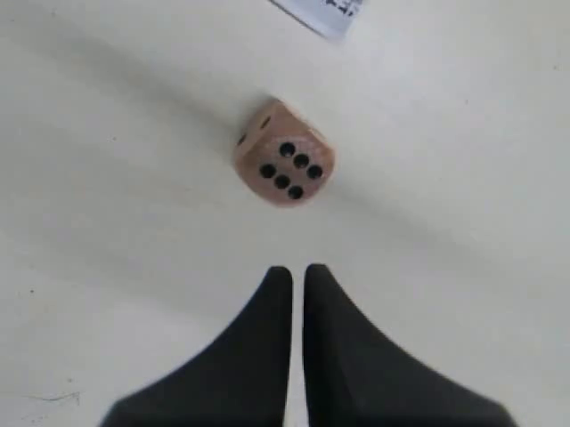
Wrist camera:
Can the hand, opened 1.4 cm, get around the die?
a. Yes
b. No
b
